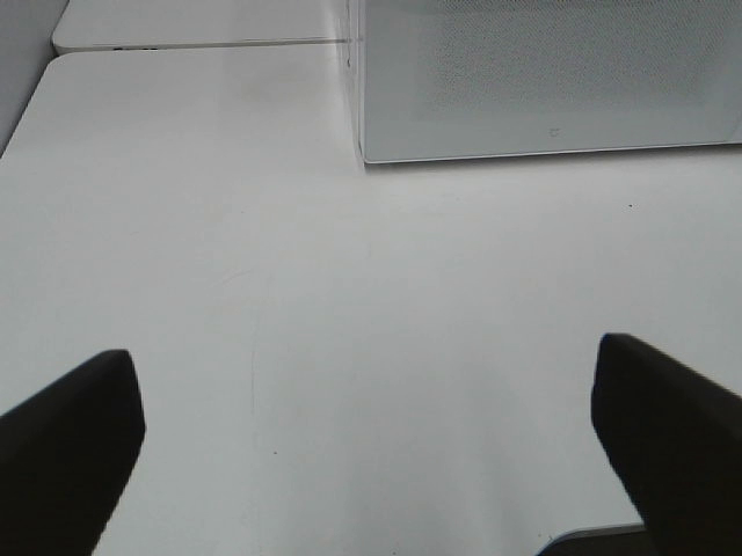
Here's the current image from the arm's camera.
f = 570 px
How much reach is still needed along the approach axis to get level with the microwave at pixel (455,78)? Use millimeters. Format: JSON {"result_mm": 387}
What is the two-direction offset between the gripper axis and the microwave? Use millimeters. Format: JSON Positive means left and up. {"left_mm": -76, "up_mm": 39}
